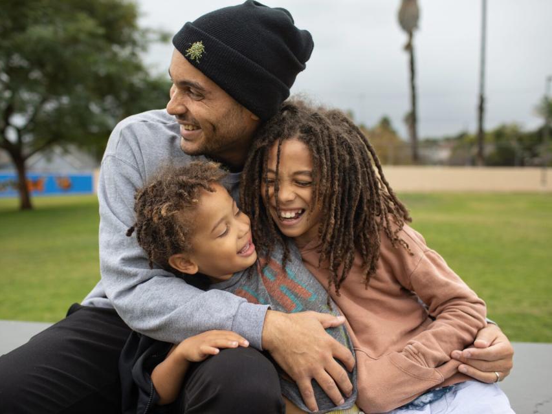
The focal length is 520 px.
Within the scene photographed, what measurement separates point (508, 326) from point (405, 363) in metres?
3.24

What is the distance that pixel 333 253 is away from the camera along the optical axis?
6.53 feet

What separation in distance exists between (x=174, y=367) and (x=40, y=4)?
56.5 ft

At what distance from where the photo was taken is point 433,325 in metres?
1.87

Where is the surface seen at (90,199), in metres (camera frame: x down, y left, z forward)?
(-0.34, 8.44, 23.80)

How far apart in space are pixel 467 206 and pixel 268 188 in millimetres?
15239

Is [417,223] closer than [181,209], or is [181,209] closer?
[181,209]

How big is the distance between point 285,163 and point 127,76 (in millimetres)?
16718

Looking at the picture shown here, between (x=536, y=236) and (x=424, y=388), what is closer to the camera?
(x=424, y=388)

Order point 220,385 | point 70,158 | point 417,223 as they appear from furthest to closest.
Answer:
point 70,158, point 417,223, point 220,385

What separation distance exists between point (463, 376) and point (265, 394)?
0.77 m

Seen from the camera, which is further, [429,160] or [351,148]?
[429,160]

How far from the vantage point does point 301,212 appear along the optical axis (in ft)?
6.59

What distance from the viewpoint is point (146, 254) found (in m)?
1.87

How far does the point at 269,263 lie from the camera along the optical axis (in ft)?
6.45

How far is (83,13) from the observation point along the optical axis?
17.4 m

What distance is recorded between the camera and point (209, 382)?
1.49 metres

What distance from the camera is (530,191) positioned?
24.5 metres

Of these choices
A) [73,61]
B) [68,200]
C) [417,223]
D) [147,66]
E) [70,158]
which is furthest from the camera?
[70,158]

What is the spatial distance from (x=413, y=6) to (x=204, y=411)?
90.1 ft

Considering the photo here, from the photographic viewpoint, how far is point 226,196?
1.90m

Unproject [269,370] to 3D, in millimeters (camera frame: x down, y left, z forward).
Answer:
(479, 19, 1532)

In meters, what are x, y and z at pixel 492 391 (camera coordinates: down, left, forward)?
(0.62, -0.72, 1.76)
